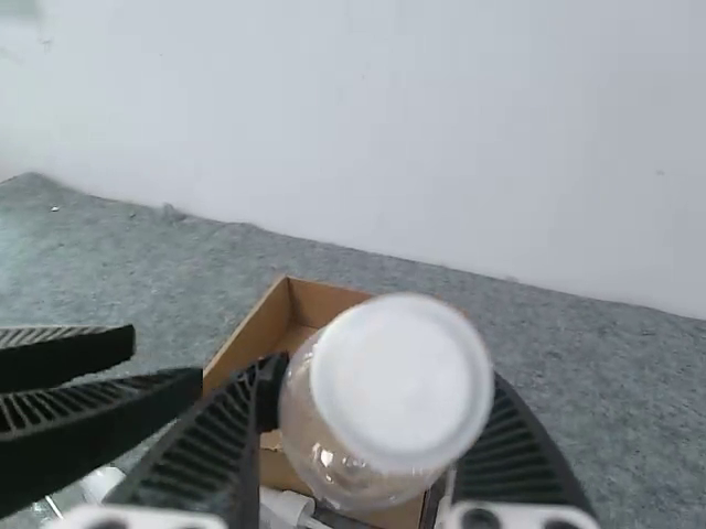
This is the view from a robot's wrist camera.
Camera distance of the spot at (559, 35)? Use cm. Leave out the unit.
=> 38.5
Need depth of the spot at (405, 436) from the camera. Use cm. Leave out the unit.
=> 8.0
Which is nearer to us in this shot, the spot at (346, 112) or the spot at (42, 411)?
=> spot at (42, 411)
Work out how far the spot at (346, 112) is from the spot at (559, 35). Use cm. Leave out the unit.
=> 19.2
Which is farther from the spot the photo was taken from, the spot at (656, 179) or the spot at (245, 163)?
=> spot at (245, 163)
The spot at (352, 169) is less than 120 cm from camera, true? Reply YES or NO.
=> YES.
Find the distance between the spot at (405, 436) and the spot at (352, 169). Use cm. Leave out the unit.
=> 44.1
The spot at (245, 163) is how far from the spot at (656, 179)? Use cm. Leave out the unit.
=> 39.5
